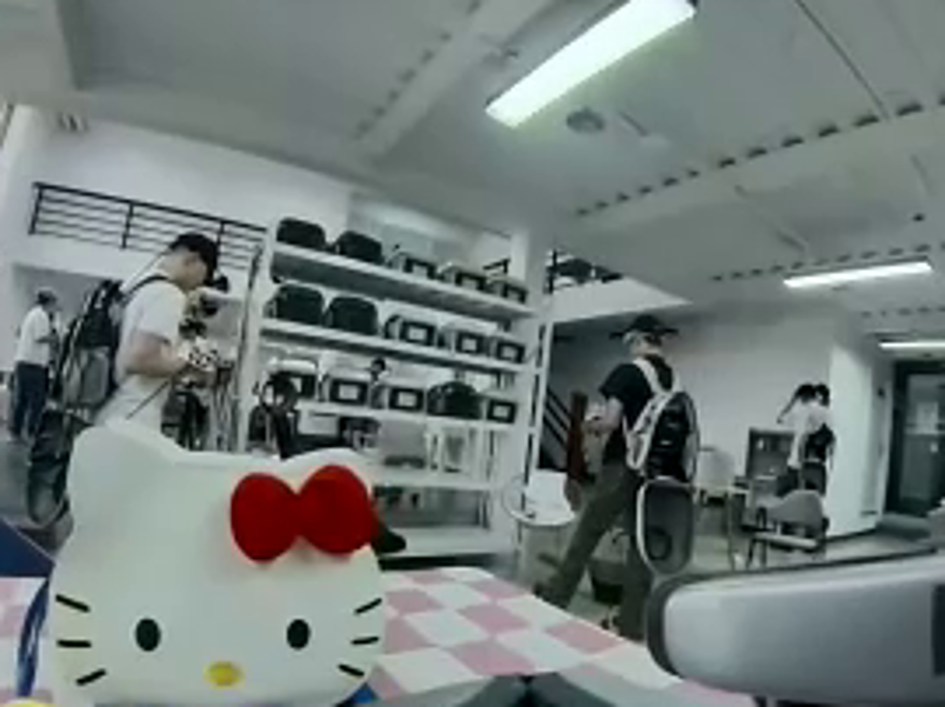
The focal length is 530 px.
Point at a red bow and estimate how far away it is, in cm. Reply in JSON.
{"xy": [327, 512], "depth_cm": 35.9}
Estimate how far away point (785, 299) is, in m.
5.433
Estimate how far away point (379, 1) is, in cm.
210.3
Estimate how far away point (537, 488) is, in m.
3.668
